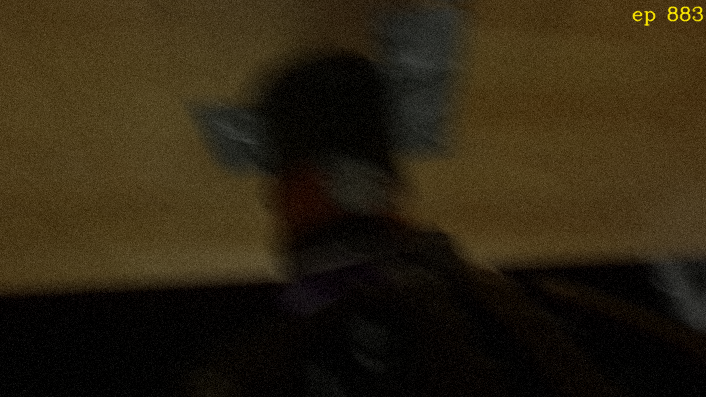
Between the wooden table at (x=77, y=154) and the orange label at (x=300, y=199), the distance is 179 millimetres.
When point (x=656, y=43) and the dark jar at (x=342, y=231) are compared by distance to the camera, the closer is the dark jar at (x=342, y=231).
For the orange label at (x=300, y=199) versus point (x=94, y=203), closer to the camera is the orange label at (x=300, y=199).
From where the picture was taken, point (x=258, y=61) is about 255 millimetres away.
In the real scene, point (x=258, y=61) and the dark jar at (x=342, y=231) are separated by 115 millimetres, point to point.
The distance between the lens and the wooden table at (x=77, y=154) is 299 millimetres.
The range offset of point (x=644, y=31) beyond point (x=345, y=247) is 64 millimetres.
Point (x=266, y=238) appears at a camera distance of 414 millimetres.
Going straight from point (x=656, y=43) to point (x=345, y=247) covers 237 millimetres.
